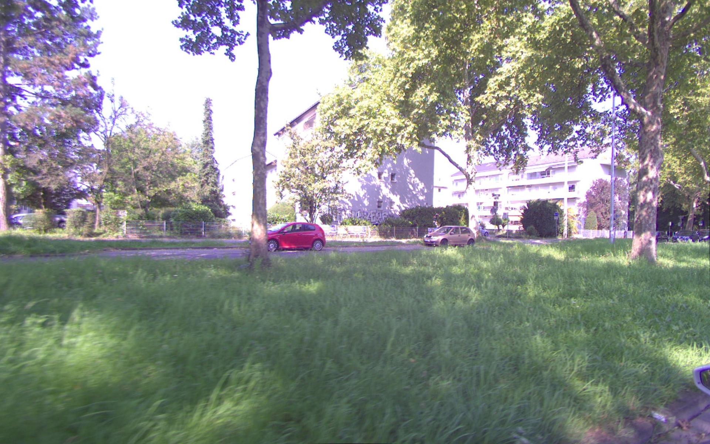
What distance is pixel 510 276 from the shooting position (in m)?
6.88

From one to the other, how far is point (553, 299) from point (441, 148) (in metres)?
24.7

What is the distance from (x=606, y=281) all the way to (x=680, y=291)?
108 centimetres

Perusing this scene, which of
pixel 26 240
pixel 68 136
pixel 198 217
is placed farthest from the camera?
pixel 68 136

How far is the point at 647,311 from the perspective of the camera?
4.69 m

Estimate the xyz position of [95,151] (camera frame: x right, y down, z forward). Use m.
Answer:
(-16.35, -4.41, 22.69)

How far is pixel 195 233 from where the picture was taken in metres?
22.9

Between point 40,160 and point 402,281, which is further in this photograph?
point 40,160

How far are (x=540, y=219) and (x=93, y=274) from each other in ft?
146

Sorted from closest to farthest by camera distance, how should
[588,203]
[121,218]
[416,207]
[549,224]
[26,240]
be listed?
[26,240], [121,218], [416,207], [549,224], [588,203]

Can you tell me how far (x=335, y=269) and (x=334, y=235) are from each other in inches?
646

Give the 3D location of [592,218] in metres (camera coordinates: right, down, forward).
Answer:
(33.17, -0.87, 51.50)

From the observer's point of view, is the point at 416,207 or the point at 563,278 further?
the point at 416,207

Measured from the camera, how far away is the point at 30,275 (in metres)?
5.30

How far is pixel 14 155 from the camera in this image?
65.5 feet

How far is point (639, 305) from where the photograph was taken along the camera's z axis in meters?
5.16

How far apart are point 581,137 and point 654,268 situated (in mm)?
9385

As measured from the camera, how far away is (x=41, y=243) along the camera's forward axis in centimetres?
1411

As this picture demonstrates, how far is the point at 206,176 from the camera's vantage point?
46.0 meters

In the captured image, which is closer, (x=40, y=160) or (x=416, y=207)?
(x=40, y=160)

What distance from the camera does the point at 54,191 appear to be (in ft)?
76.6

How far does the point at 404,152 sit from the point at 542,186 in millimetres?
41735

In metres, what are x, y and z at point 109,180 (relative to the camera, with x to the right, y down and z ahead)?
(-17.85, -3.09, 26.15)
